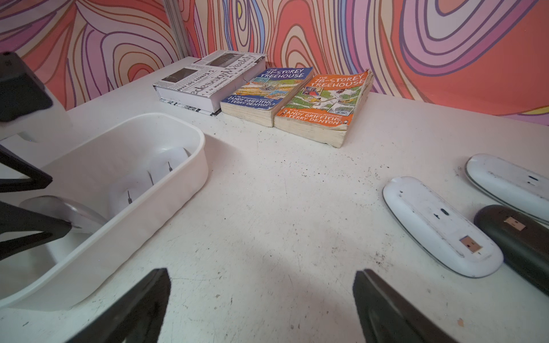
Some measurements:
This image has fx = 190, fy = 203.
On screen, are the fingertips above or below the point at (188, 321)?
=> Above.
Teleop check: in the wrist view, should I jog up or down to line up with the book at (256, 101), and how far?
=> Up: 1.2 inches.
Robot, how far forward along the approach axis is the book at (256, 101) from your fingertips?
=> 13.5 inches.
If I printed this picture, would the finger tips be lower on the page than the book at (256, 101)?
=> Yes.
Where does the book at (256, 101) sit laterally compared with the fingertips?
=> Left: 0.8 inches.
